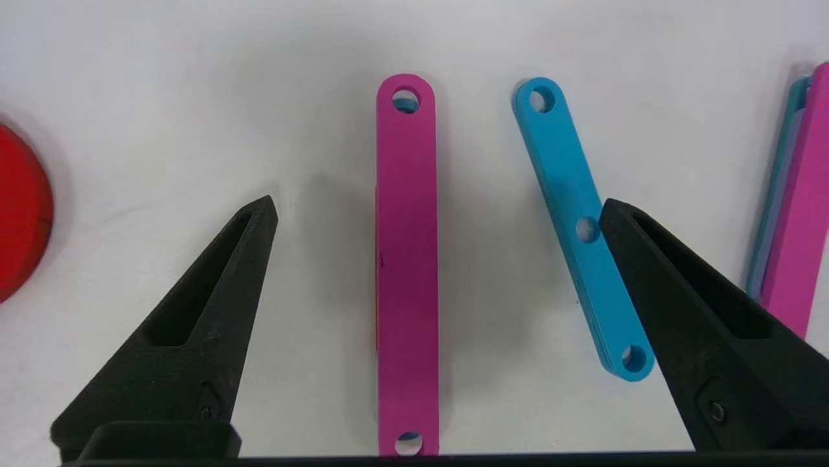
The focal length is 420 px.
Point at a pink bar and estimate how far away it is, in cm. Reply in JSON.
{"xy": [407, 260], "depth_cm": 13.7}
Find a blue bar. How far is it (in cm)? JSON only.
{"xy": [569, 189], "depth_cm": 15.5}
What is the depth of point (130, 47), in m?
0.14
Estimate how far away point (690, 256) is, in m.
0.09
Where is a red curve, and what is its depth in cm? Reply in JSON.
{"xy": [22, 215], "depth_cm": 12.4}
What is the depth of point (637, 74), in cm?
17.1
